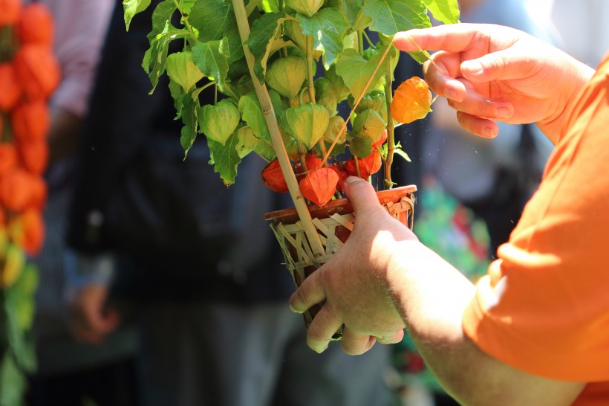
Does the woven wicker pot measure wider than 10 centimetres across? (yes/no)
Answer:
yes
How long is the basket rim in reality? Roughly is fine. Don't use digits.
Answer:
fourteen centimetres
How far back from the lens is the basket rim? Roughly is fine. Don't use digits.
Answer:
ninety-seven centimetres
Determine the distance from the woven wicker pot at x=330, y=233 to the basket rim at x=338, y=205. Roughly is fine. Don't use digits.
Answer:
three centimetres
